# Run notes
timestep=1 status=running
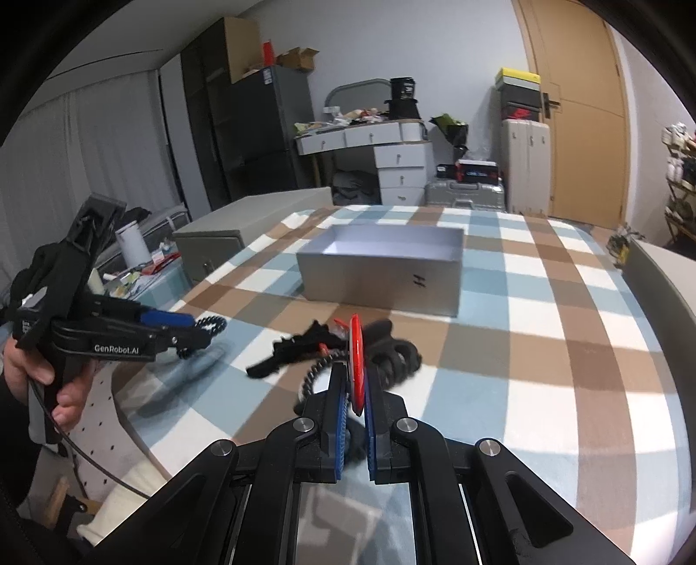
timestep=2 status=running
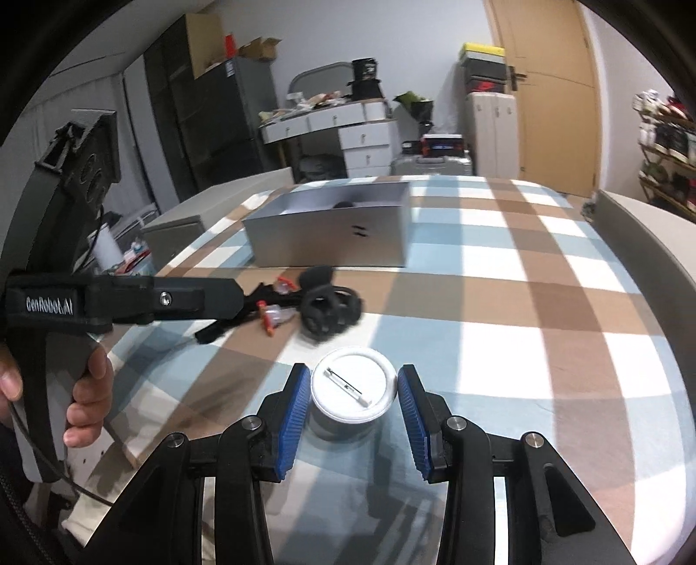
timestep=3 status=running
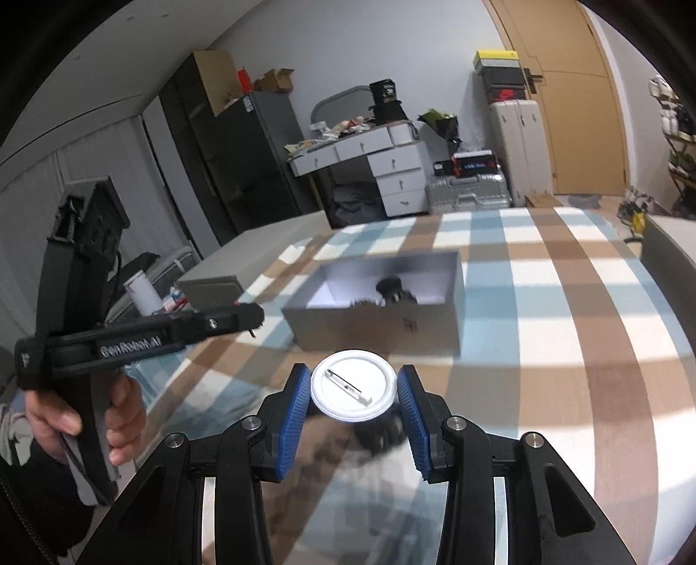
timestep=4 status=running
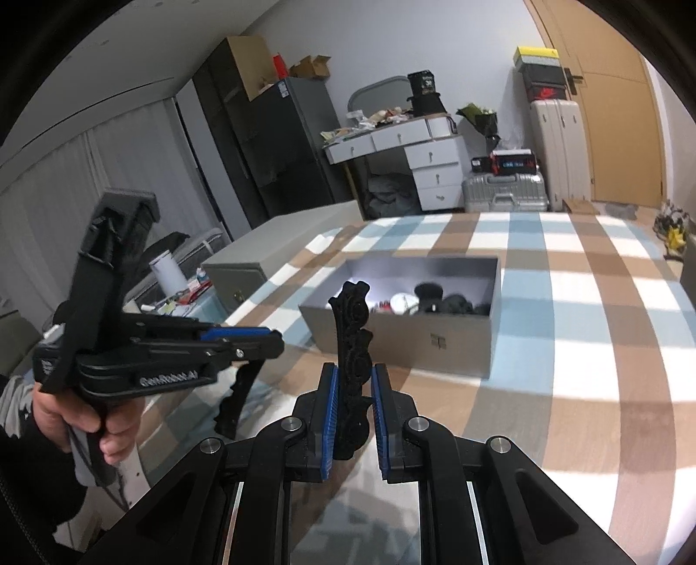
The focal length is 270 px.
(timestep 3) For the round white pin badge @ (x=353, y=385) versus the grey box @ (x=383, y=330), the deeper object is the grey box.
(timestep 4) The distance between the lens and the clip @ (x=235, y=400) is 169 millimeters.
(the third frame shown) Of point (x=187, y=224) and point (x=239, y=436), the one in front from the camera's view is point (x=239, y=436).
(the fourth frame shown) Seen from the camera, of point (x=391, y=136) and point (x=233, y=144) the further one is point (x=233, y=144).
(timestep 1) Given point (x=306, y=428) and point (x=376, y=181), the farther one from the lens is point (x=376, y=181).
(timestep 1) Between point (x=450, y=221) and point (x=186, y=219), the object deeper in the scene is point (x=186, y=219).
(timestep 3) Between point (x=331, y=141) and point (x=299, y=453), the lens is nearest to point (x=299, y=453).
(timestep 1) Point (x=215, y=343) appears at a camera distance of 281 millimeters.
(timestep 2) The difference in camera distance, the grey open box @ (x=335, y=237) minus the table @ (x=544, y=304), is 75 millimeters.
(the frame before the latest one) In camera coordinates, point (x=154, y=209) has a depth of 2462 millimeters.
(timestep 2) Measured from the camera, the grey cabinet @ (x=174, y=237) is 570 millimeters away.
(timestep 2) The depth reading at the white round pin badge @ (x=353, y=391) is 122 millimeters.
